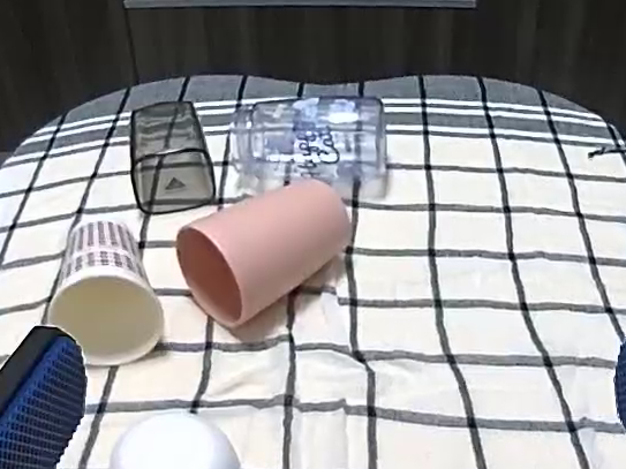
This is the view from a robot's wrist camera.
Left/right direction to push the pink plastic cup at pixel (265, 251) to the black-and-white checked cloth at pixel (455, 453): right.
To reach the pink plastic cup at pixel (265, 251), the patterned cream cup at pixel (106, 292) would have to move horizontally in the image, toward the right.
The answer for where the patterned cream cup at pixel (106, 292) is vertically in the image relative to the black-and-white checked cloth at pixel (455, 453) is up.
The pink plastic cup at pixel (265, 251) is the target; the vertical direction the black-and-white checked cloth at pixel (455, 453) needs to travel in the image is up.
